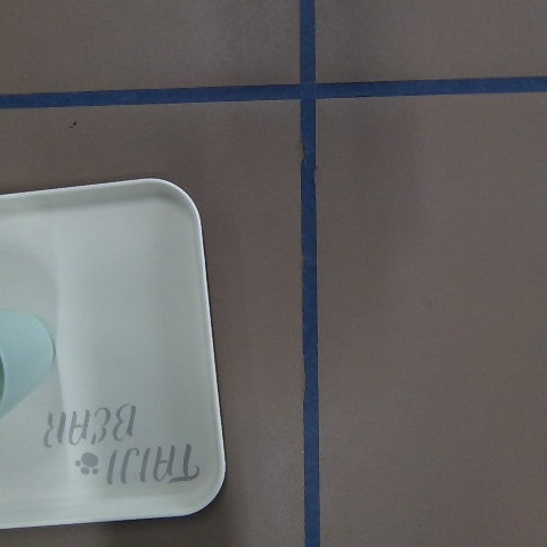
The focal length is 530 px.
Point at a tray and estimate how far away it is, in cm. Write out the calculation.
Location: (138, 296)
Edges: (33, 193), (57, 523)
Size in pixels = √((57 - 33)² + (523 - 193)²) = 331 px
True size ≈ 22.4 cm
Depth = focal length × true size / size in pixels = 530 × 22.4 / 331 = 35.9 cm
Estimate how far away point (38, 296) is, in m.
0.36
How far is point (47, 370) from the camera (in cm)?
35.1
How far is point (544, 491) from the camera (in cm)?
34.7
